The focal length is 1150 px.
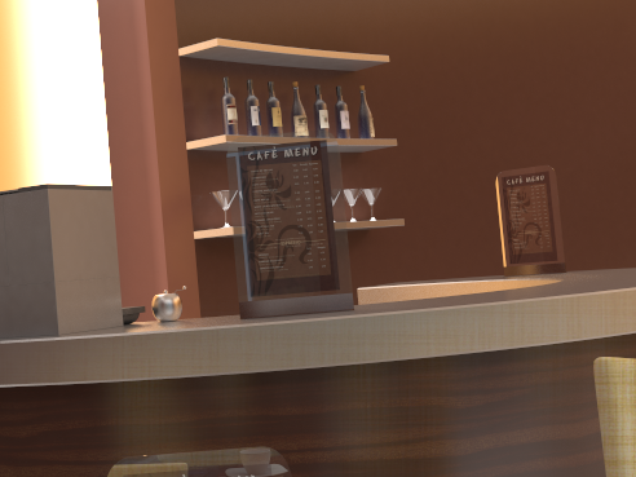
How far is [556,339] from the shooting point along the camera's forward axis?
2.51 m

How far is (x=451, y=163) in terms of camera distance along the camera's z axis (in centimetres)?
672

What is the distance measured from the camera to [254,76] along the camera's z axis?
5758mm

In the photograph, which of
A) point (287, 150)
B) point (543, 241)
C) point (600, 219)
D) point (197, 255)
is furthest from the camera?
point (600, 219)

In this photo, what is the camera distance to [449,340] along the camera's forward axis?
7.92 feet

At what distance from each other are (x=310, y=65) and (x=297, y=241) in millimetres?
3481

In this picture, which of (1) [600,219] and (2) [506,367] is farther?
(1) [600,219]

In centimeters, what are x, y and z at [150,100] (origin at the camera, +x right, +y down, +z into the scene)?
(-94, -78, 640)

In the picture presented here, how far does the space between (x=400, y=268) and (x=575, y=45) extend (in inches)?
78.3

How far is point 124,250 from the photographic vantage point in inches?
256

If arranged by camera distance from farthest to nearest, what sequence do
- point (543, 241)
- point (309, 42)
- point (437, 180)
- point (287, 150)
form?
point (437, 180), point (309, 42), point (543, 241), point (287, 150)

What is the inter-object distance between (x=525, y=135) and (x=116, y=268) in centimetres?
471

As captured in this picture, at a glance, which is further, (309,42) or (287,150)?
(309,42)

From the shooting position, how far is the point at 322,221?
2.62 m

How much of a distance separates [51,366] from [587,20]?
570cm

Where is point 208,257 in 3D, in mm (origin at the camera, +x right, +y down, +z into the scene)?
(-517, 92, 5405)

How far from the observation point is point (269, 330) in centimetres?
235

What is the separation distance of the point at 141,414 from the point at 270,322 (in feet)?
1.14

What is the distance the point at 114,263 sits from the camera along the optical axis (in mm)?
2722

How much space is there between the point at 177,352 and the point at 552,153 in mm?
5165

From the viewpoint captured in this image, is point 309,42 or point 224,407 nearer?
point 224,407

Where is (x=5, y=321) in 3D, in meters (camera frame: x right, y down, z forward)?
(-0.72, 0.19, 2.58)

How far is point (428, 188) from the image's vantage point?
6.60 meters
